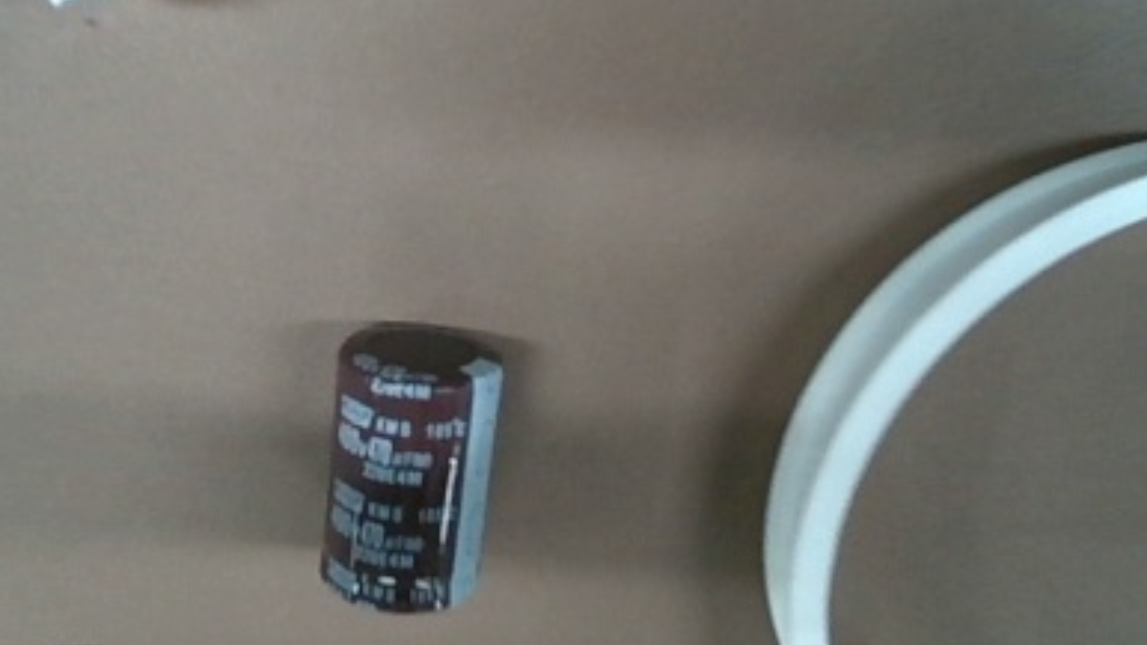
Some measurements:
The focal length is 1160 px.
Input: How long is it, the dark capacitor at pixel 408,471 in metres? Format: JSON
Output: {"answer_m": 0.053}
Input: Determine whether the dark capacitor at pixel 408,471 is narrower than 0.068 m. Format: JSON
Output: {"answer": true}
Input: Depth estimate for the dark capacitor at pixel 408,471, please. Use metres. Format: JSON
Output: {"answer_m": 0.200}
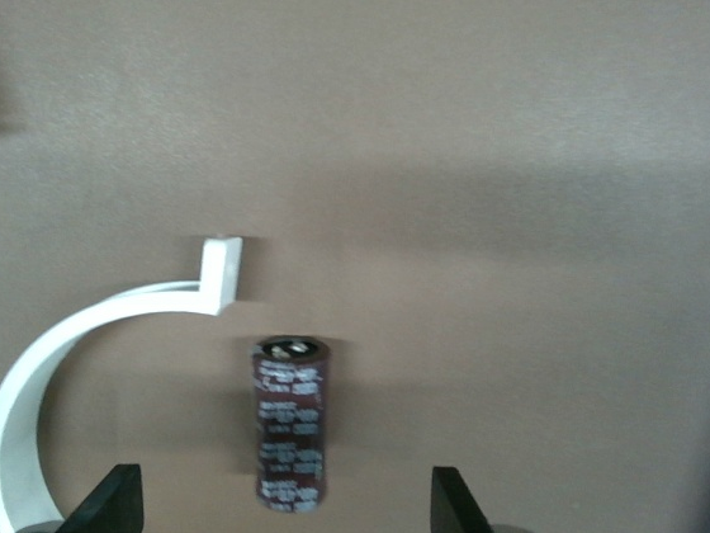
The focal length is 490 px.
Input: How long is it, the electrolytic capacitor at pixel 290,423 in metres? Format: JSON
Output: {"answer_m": 0.066}
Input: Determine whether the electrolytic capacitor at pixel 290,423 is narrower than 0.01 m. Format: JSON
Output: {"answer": false}
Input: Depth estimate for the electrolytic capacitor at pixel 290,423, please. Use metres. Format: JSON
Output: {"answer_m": 0.177}
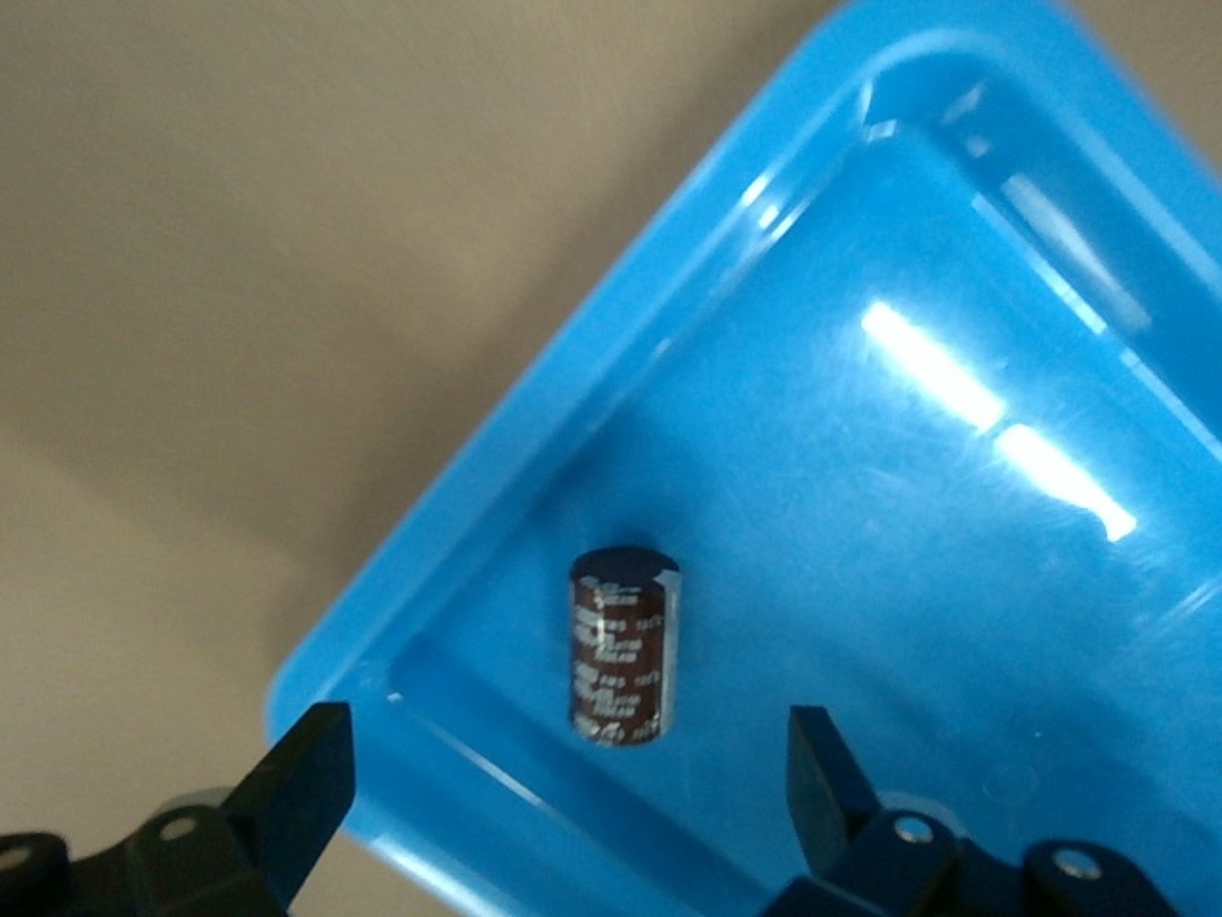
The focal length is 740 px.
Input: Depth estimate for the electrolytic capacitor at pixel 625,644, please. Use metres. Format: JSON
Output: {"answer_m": 0.185}
